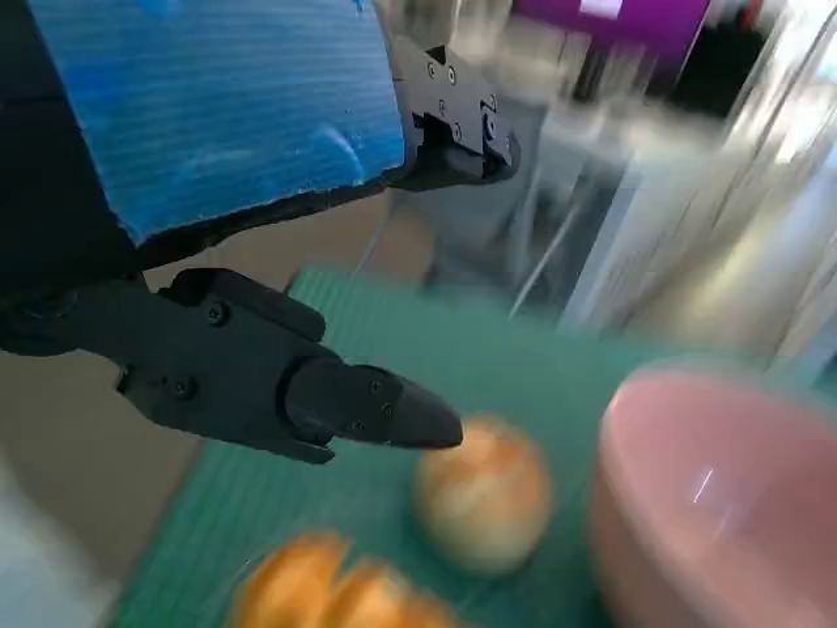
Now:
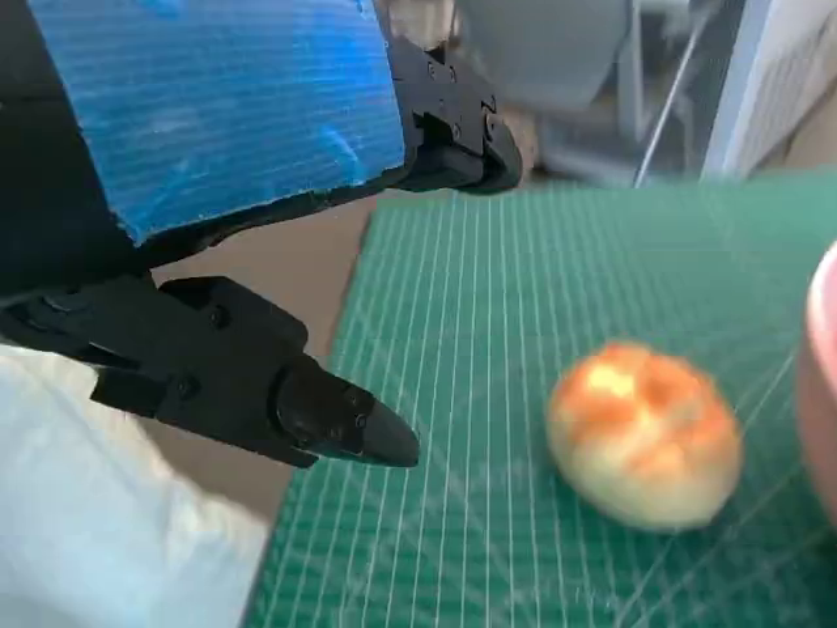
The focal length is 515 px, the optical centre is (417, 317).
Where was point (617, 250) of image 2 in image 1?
[485, 363]
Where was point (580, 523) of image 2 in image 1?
[421, 557]
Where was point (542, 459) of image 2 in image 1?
[398, 507]
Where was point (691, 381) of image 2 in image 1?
[519, 463]
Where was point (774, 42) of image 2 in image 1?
[624, 243]
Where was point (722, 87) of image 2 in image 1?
[584, 263]
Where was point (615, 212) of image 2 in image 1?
[488, 334]
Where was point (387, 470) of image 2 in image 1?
[269, 493]
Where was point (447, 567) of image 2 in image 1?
hidden
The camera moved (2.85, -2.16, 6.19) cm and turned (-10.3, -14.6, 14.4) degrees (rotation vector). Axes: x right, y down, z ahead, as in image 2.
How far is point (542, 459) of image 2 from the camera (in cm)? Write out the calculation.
Same point in image 1: (398, 507)
Lens distortion: small
Without the rotation = (398, 507) rotated by (10.3, 14.6, -14.4) degrees = (564, 395)
Shift in y = 395 - 459 = -64 px
Pixels from centre = 395 - 317 = 78 px
Depth = (focal length × move down - pixels from centre × move ahead) / shift = (515 × (-2.16) - 78 × 6.19) / (-64) = (-1112.4 - 482.82) / (-64) = -1595.22 / (-64) = 24.9 cm
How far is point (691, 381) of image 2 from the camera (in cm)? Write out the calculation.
Same point in image 1: (519, 463)
Lens distortion: small
Without the rotation = (519, 463) rotated by (10.3, 14.6, -14.4) degrees = (684, 328)
Shift in y = 328 - 381 = -53 px
Pixels from centre = 328 - 317 = 11 px
Depth = (focal length × move down - pixels from centre × move ahead) / shift = (515 × (-2.16) - 11 × 6.19) / (-53) = (-1112.4 - 68.09) / (-53) = -1180.49 / (-53) = 22.3 cm
